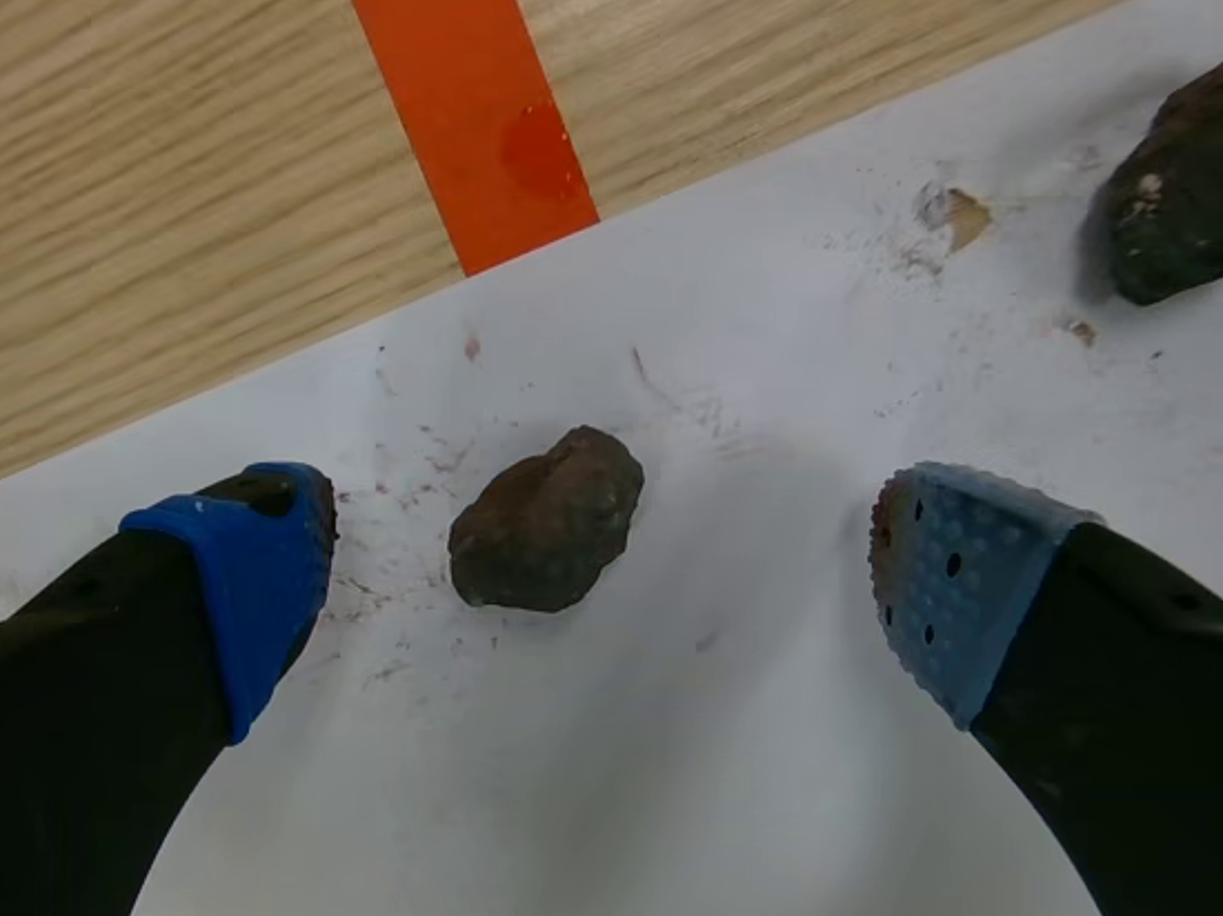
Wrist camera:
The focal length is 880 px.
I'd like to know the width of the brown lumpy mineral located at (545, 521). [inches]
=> Around 0.8 inches across.
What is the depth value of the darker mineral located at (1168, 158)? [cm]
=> I'd say 10.1 centimeters.
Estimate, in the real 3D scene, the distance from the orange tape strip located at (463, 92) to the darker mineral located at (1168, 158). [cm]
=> Estimated: 8.6 centimeters.
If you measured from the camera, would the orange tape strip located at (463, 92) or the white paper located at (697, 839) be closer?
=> The orange tape strip sits closer.
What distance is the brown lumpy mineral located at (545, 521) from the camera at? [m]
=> About 0.110 meters from the camera.
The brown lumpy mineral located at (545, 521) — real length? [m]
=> I'd put the brown lumpy mineral located at (545, 521) at 0.030 meters.
